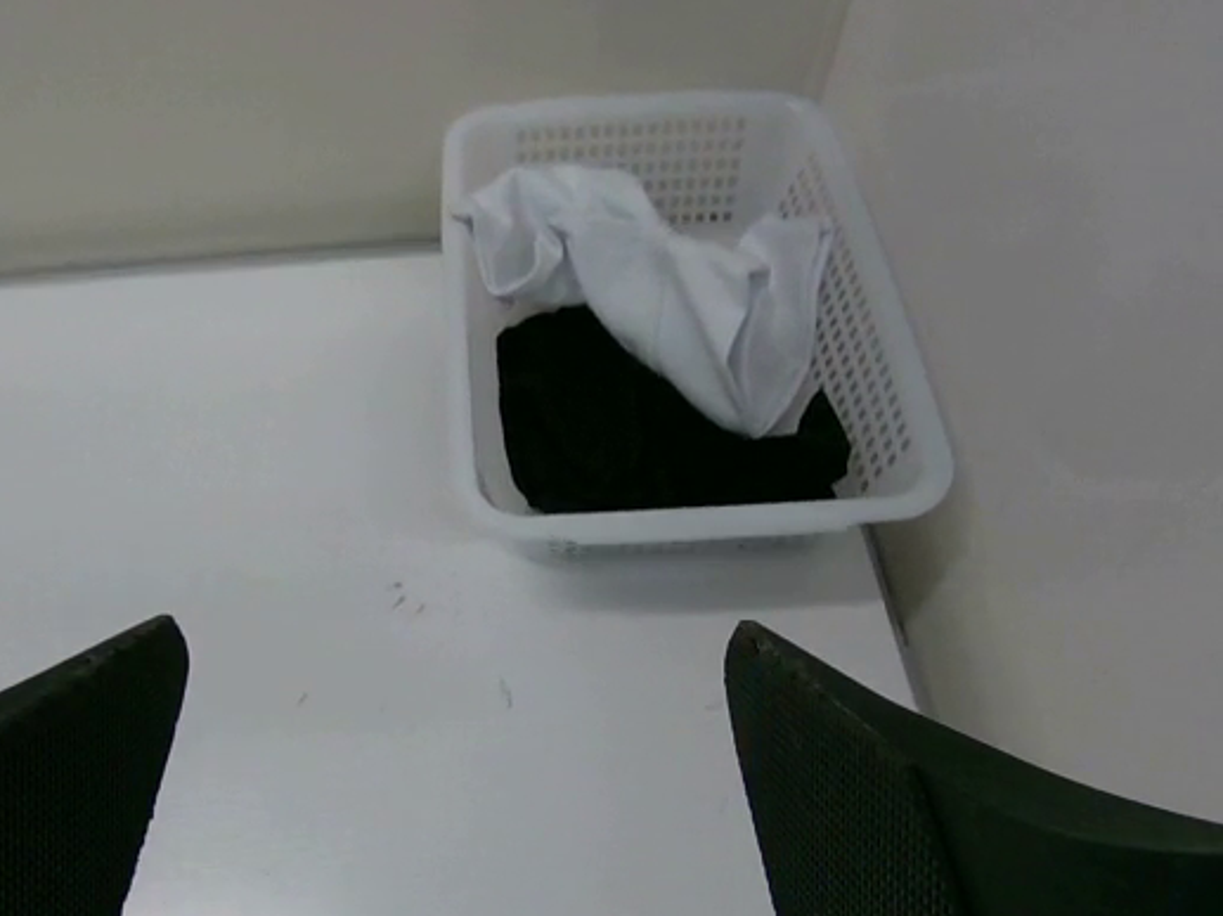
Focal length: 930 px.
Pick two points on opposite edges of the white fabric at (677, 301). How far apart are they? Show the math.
Actual span: about 22.9 cm
Edges: (476, 252), (811, 334)
Span in pixels = sqrt((811 - 476)^2 + (334 - 252)^2) = 345 px
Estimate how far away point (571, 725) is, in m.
0.529
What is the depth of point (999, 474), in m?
0.488
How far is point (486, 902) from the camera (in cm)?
48.2
